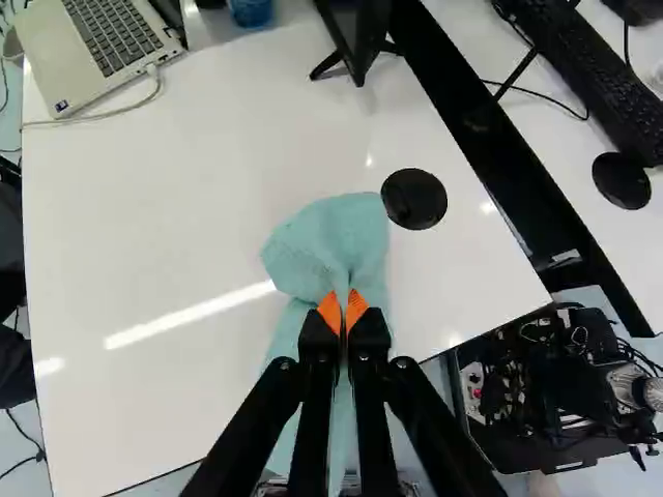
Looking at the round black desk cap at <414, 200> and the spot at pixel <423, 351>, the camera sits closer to the spot at pixel <423, 351>.
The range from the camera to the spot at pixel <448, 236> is 31.7 cm.
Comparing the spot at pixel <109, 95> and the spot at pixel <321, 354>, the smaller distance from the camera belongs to the spot at pixel <321, 354>.
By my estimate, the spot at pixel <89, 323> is 28.1 cm from the camera.
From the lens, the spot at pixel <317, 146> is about 35.0 cm away.
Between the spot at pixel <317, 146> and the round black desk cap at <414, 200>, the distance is 15.6 cm.
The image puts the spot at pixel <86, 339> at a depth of 27.7 cm.
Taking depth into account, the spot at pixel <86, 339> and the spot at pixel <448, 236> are 44.7 cm apart.
